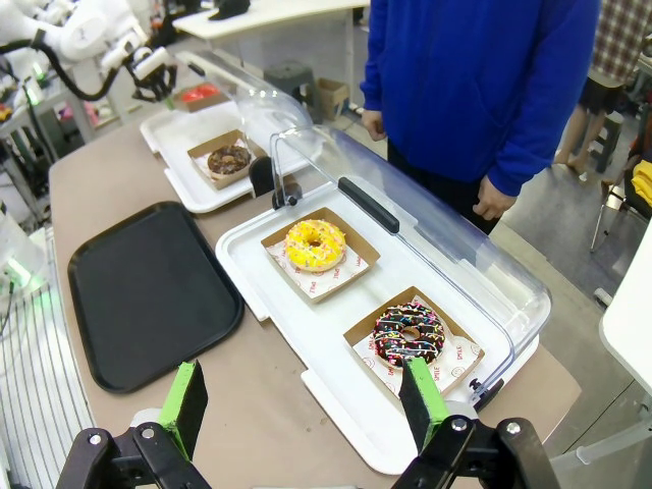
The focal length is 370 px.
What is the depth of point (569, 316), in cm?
140.6
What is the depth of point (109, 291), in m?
0.557
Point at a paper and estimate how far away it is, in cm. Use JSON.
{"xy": [316, 284], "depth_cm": 54.3}
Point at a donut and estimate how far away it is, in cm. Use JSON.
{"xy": [411, 316], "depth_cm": 46.4}
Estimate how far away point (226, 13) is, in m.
1.691
